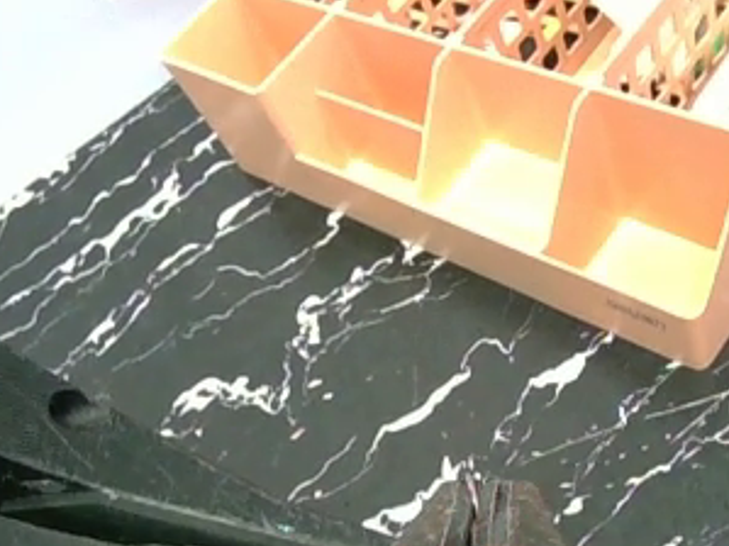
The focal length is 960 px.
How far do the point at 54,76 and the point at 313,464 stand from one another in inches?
14.26

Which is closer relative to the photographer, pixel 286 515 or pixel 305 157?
pixel 286 515

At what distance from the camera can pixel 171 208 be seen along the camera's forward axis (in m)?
0.620

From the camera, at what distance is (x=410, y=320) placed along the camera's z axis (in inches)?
19.42

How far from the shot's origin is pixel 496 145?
50.5 cm

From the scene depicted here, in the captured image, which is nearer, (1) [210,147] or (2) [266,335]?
(2) [266,335]

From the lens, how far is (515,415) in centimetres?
43.4

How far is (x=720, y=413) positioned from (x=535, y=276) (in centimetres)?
10.8

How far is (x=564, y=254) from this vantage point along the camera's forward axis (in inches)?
17.51

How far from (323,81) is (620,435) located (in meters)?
0.242

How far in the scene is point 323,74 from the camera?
52.0cm

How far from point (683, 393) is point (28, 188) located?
0.468 m

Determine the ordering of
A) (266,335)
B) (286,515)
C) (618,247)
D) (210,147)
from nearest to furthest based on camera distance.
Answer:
(286,515) < (618,247) < (266,335) < (210,147)

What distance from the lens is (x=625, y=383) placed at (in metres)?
0.421

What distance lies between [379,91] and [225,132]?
0.099 m

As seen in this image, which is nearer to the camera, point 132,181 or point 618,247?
point 618,247

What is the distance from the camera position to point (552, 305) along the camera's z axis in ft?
1.513

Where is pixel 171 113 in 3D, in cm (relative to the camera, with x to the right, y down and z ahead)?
(-12.3, -10.3, 67.9)

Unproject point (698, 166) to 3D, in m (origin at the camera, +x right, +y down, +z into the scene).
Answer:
(0.143, -0.046, 0.402)

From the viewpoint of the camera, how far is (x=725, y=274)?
1.258 ft

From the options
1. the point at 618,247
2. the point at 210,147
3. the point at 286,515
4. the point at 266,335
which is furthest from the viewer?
the point at 210,147

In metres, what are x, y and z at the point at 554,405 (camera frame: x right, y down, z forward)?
(0.087, 0.060, 0.430)

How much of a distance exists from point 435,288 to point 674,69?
0.161m
